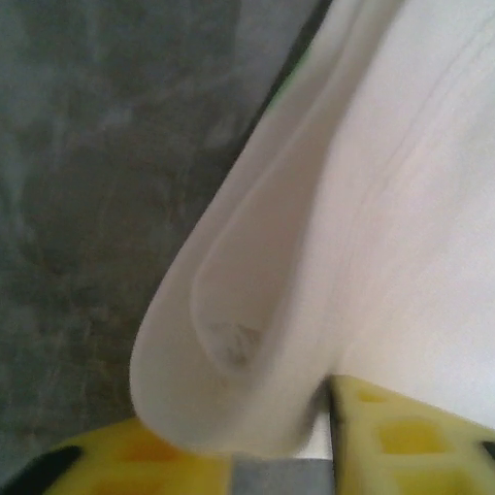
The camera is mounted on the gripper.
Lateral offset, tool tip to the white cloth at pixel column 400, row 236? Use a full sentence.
Compared with the fingertips, the white cloth sits off to the side by 2.4 centimetres to the right.
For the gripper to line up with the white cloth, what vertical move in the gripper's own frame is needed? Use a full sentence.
In the eye-in-hand camera, the up/down gap between the gripper's aim and the white cloth is 3.8 centimetres up.
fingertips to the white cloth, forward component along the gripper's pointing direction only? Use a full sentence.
Moving straight along its axis, the tool tip reaches the level of the white cloth after 0.6 centimetres.
